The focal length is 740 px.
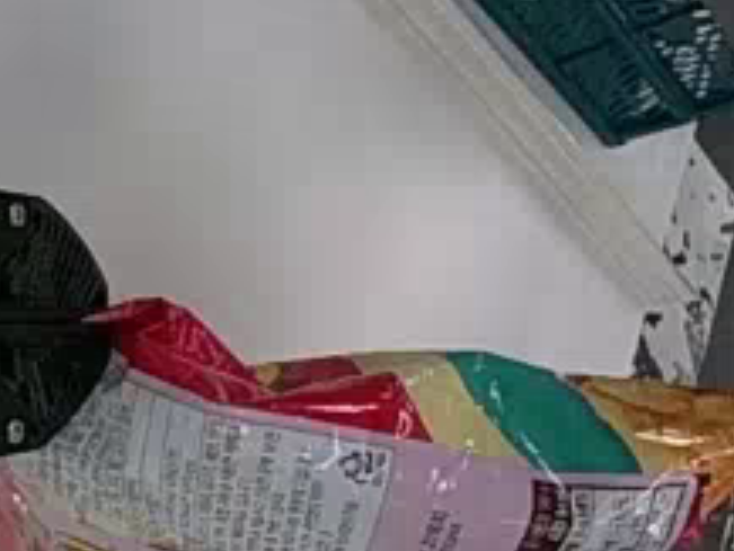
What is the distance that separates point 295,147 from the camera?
0.405m

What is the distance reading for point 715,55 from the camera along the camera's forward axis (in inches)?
19.66

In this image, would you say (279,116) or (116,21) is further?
(279,116)

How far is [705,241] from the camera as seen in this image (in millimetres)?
2250

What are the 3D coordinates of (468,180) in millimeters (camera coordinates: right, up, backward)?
(66, 62, -489)

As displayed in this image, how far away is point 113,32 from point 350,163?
0.146 metres

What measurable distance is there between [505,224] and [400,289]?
4.25 inches

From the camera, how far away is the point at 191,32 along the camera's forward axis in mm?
373

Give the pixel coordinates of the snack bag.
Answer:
(370, 508)

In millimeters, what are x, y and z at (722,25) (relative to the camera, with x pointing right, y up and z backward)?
(207, 146, -446)

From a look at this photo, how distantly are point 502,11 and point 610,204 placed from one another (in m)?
0.153

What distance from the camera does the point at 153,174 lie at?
1.149ft

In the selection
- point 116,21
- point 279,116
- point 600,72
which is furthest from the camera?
point 600,72

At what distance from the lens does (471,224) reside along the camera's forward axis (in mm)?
486

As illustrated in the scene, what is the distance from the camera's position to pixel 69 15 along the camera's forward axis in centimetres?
33.3

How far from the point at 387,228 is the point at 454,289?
0.065m

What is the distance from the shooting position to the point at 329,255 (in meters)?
0.411

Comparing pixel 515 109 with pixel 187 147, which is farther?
pixel 515 109
